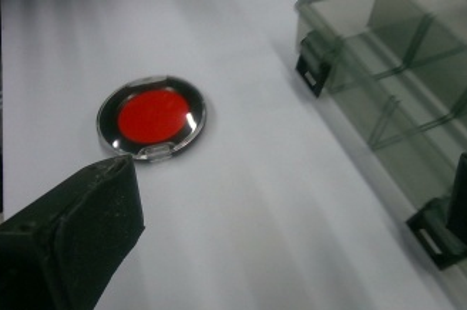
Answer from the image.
* **the round red compact physical width:** 60 mm
